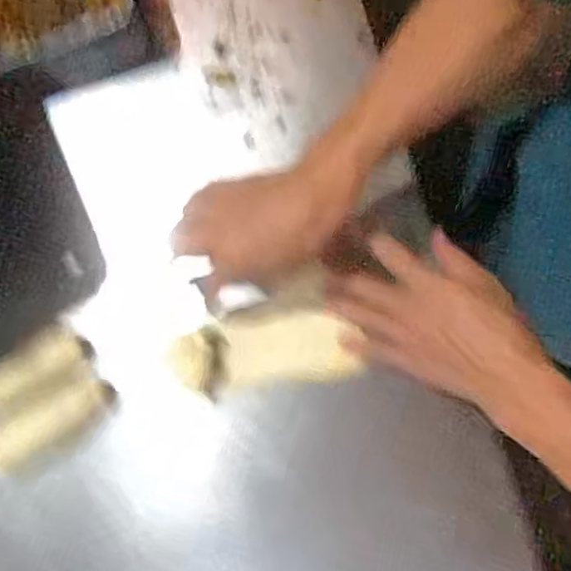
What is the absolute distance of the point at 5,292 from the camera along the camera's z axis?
20.65 inches

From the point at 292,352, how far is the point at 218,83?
0.26 m

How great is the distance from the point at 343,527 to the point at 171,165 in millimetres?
346

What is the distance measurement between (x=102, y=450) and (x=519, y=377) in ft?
1.07

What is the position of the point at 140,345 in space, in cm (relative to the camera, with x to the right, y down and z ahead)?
(-12.5, 4.9, 54.3)

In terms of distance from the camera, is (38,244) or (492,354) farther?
(38,244)

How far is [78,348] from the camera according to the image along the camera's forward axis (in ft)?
1.75

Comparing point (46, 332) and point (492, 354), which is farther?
point (46, 332)

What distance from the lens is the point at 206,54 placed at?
0.56m

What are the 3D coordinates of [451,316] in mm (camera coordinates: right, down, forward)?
(116, 20, 429)

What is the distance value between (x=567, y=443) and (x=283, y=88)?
366 millimetres

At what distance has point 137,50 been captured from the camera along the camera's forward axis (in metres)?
0.54

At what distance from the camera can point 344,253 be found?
0.50 meters

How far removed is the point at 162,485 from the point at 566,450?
310 millimetres

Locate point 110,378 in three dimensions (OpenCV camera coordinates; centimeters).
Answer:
(-14.6, 7.5, 52.9)

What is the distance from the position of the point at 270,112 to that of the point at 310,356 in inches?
8.74

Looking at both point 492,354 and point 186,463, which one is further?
point 186,463

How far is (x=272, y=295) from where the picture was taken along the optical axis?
519mm

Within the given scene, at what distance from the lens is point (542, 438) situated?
40.0 cm

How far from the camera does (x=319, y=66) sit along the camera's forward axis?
0.55 meters

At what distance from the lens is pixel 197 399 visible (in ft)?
1.74

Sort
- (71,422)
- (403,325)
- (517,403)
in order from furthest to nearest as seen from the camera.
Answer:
(71,422)
(403,325)
(517,403)

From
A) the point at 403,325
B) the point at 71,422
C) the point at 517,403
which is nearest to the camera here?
the point at 517,403
